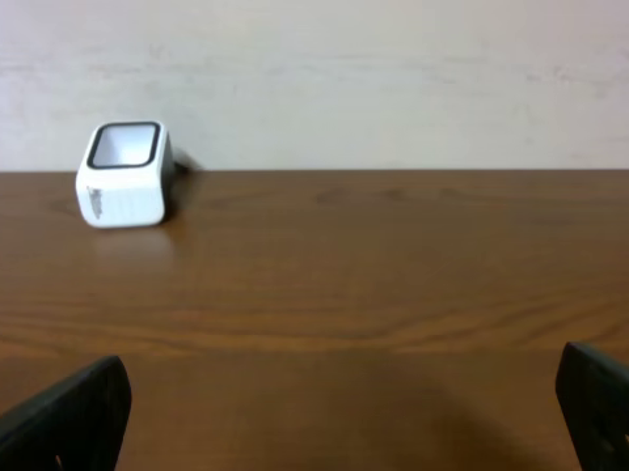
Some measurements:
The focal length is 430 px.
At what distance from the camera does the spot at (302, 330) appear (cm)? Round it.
That's 34 centimetres.
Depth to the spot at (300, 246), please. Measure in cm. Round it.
About 44 centimetres from the camera.
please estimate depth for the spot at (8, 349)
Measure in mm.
331 millimetres, roughly.
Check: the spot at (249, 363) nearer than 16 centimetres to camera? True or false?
false
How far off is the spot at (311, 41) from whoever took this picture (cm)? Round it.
53 centimetres or so.
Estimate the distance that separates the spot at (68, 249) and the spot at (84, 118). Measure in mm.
Approximately 227 millimetres.
